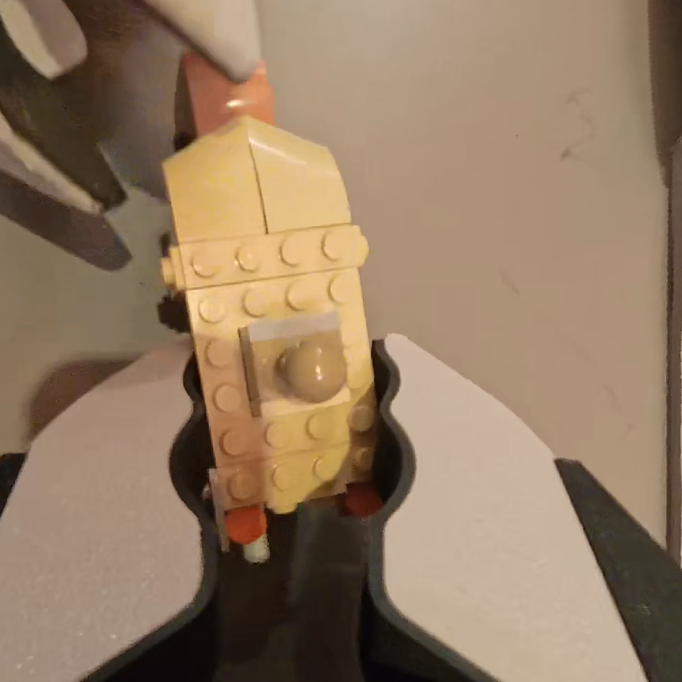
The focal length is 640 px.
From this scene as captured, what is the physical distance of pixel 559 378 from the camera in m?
0.172

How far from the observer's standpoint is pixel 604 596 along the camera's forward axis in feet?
0.243

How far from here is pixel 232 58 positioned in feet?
0.324

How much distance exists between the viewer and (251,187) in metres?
0.116

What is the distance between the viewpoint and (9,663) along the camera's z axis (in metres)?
0.060

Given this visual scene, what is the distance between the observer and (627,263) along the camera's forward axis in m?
0.188

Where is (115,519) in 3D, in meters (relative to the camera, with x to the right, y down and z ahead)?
(-0.029, 0.023, 0.079)

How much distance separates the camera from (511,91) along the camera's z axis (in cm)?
20.1

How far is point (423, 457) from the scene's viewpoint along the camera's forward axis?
0.306 feet

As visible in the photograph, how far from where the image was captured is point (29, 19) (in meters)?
0.139
